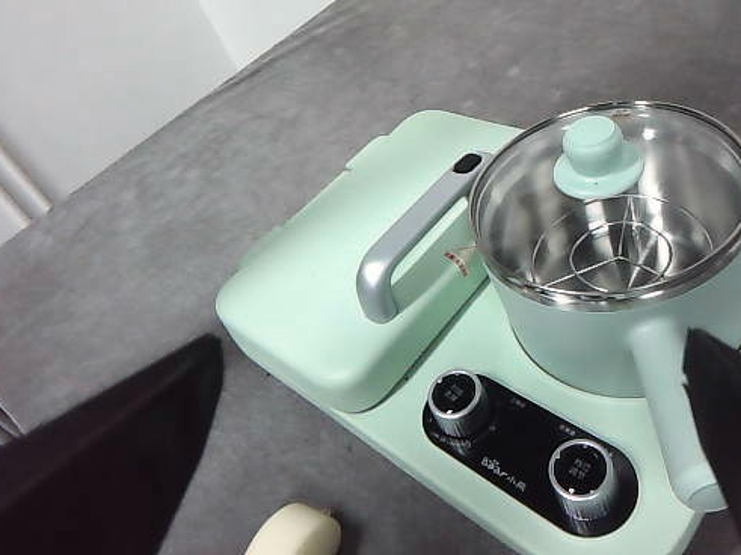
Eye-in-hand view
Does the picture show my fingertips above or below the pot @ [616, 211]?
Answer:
Below
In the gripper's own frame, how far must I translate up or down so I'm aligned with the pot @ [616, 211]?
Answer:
Down: 0.085 m
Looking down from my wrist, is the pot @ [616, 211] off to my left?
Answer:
No
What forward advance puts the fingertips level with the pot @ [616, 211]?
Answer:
0.265 m
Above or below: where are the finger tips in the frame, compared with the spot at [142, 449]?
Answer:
Above
